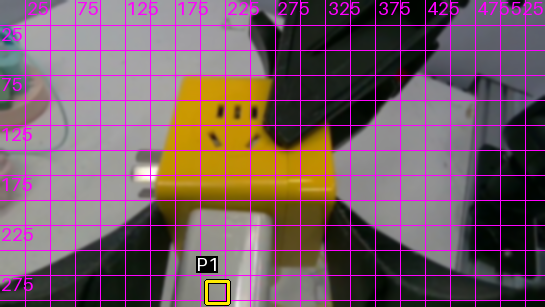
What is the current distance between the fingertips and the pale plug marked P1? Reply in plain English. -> Right now, the pale plug marked P1 is 0.048 m from the gripper tips.
